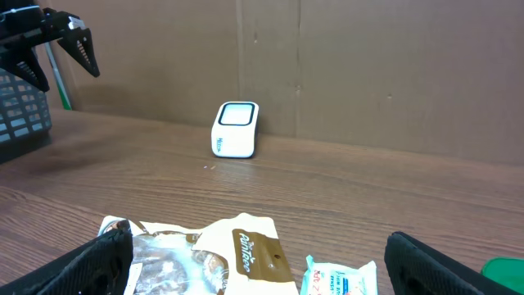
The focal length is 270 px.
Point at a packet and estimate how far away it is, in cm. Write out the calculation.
Position in the image: (332, 279)
Edge pixels: (304, 275), (375, 275)
Apparent size = 375 - 304 = 71 px
Physical size: about 7.2 cm
Distance from the camera = focal length * physical size / apparent size = 270 * 7.2 / 71 = 27.4 cm
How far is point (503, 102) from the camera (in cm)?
47.0
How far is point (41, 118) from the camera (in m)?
0.614
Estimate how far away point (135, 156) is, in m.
0.574
